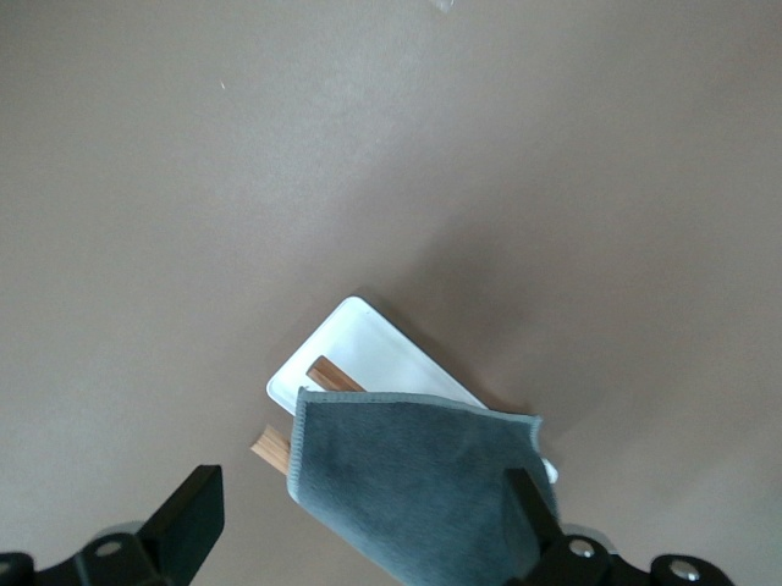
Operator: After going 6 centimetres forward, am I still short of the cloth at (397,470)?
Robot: yes
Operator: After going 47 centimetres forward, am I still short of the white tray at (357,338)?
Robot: no
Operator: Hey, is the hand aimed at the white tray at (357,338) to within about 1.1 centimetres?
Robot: no
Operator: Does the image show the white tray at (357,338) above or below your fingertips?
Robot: above
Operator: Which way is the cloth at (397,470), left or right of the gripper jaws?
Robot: right
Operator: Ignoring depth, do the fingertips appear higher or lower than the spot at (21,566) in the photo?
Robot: higher
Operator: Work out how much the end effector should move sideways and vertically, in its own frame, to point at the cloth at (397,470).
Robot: right 1.2 centimetres, then down 4.1 centimetres
